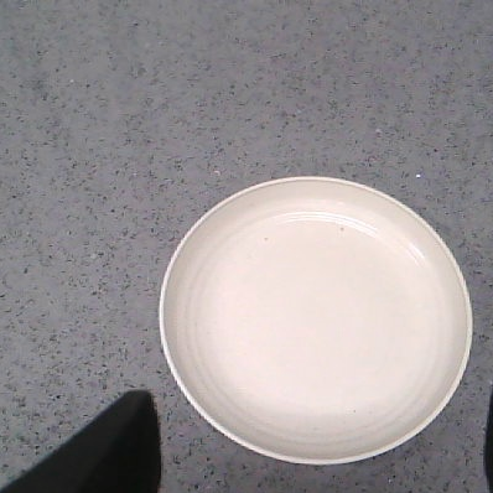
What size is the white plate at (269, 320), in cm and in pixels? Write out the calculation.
Real span ≈ 19.1 cm
Edges: (160, 320), (471, 320)
Span in pixels = 471 − 160 = 311 px
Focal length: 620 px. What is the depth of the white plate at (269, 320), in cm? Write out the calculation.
Distance = focal length × real span / span in pixels = 620 × 19.1 / 311 = 38.1 cm
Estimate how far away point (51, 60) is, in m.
0.50
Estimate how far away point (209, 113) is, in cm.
48.6
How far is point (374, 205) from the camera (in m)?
0.43
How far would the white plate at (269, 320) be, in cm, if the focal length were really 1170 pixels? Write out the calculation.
Distance = focal length × real span / span in pixels = 1170 × 19.1 / 311 = 71.9 cm
